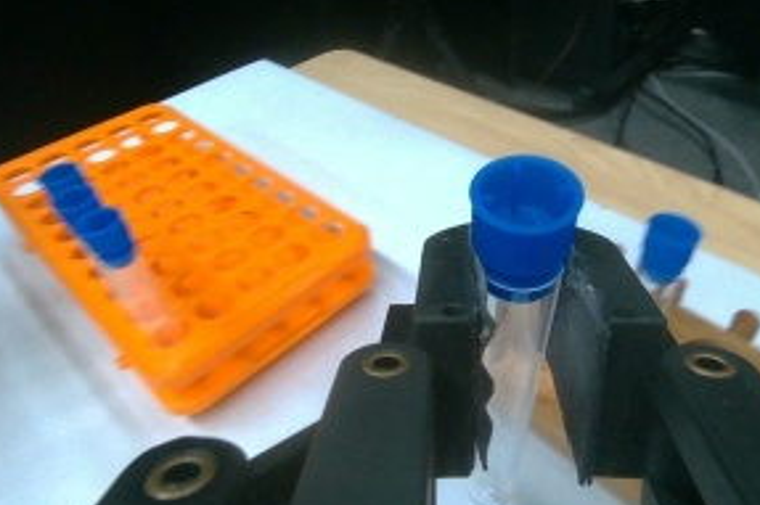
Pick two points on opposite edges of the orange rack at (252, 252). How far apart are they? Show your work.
Actual size ≈ 12.3 cm
Opposite edges: (83, 307), (258, 165)
Size in pixels = √((258 − 83)² + (307 − 165)²) = 225 px
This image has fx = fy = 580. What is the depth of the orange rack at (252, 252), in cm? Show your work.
Distance = focal length × actual size ÷ size in pixels = 580 × 12.3 ÷ 225 = 31.7 cm
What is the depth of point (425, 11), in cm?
153.6
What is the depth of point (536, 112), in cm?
166.6
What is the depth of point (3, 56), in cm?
88.9
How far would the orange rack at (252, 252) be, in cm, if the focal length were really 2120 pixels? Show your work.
Distance = focal length × actual size ÷ size in pixels = 2120 × 12.3 ÷ 225 = 115.9 cm
